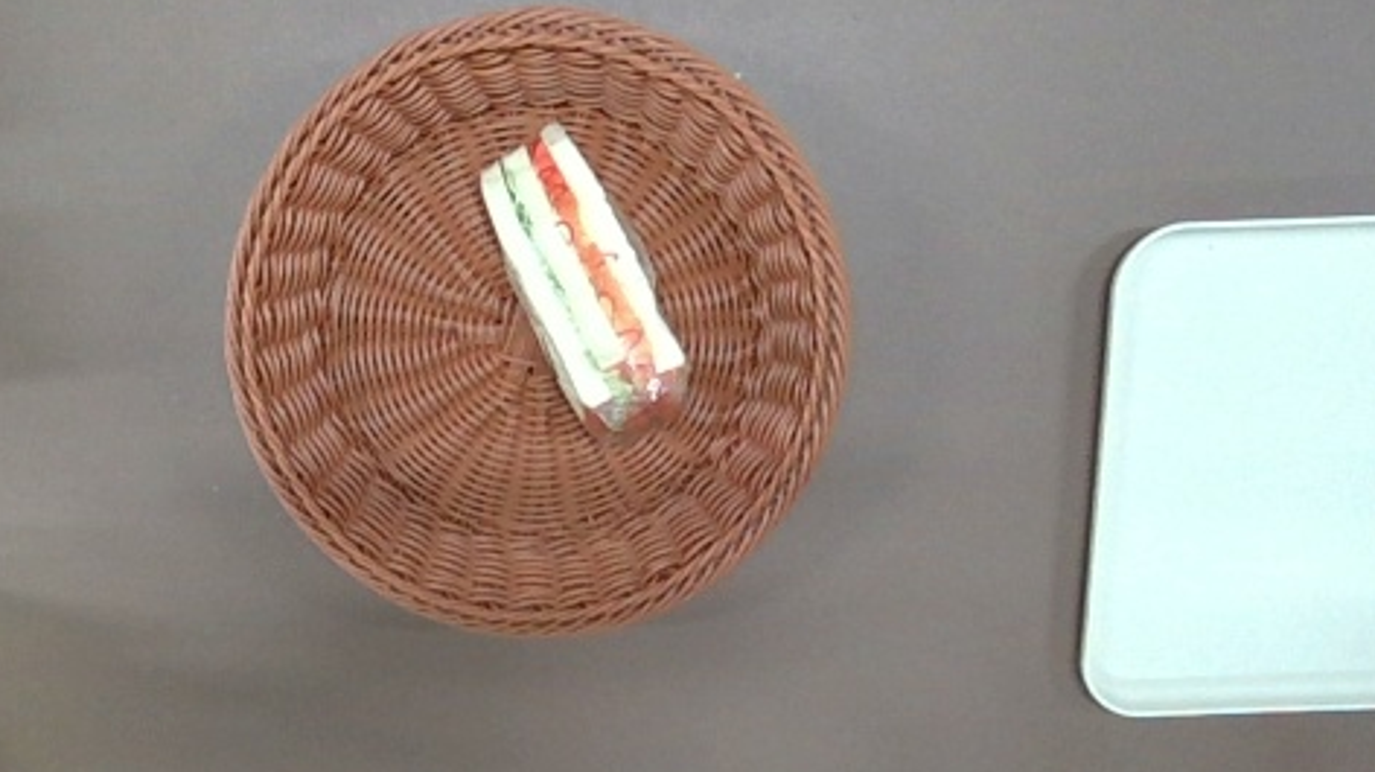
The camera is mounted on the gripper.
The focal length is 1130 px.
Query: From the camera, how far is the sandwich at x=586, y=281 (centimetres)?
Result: ~47.9 cm
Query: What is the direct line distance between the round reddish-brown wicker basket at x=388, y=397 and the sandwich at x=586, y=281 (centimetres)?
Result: ~14.9 cm
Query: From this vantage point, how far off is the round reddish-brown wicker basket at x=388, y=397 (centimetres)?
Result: ~58.4 cm
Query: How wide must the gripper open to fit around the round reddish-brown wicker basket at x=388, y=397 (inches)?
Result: ~11.5 in
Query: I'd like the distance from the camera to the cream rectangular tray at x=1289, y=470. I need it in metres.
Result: ~0.593 m
